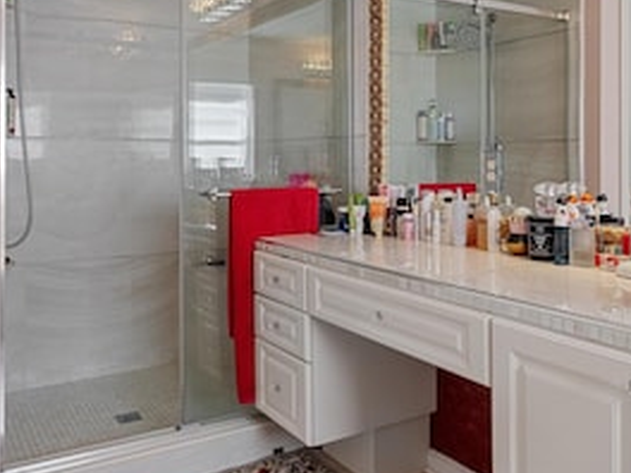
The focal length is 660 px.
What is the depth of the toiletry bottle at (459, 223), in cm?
219.5
